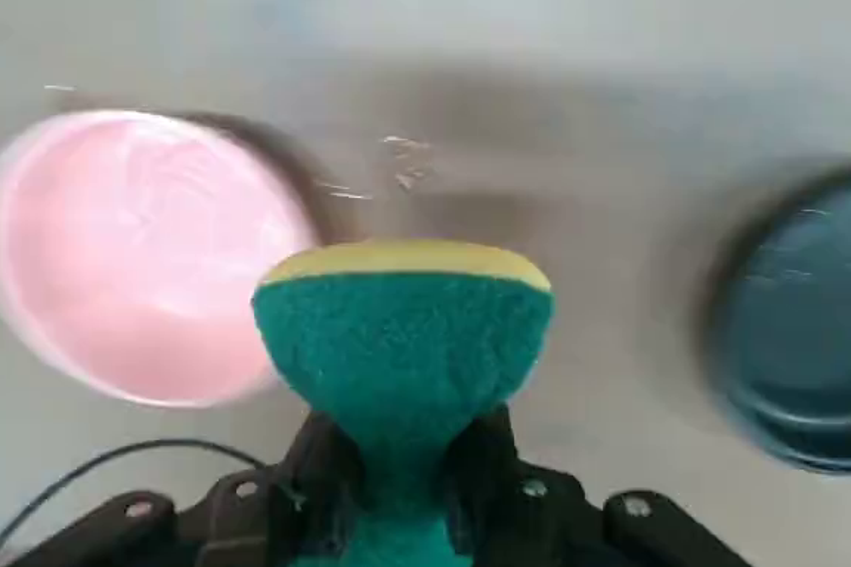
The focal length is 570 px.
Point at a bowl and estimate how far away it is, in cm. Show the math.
Pixel: (141, 256)
Edge pixels: (97, 388), (172, 121)
Size in pixels = √((172 − 97)² + (388 − 121)²) = 277 px
Physical size ≈ 13.1 cm
Depth = focal length × physical size / size in pixels = 570 × 13.1 / 277 = 27.0 cm
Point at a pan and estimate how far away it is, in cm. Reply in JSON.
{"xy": [822, 315], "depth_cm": 28.7}
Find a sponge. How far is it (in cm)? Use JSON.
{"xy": [402, 352], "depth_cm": 12.1}
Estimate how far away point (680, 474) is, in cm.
33.1
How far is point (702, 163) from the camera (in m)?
0.266
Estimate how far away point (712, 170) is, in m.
0.267
